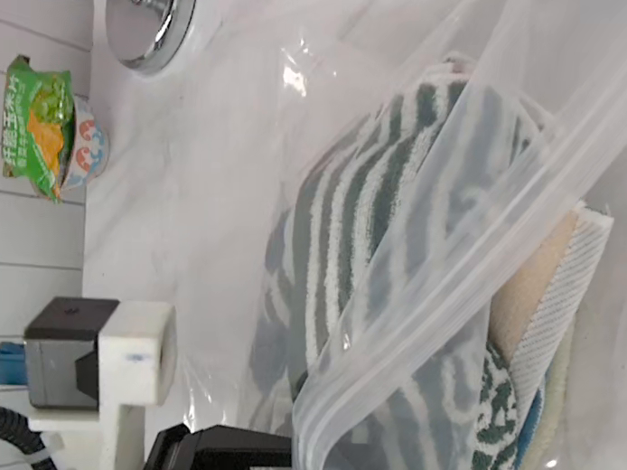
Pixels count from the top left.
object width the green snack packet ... 7.3 cm
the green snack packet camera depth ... 64.0 cm
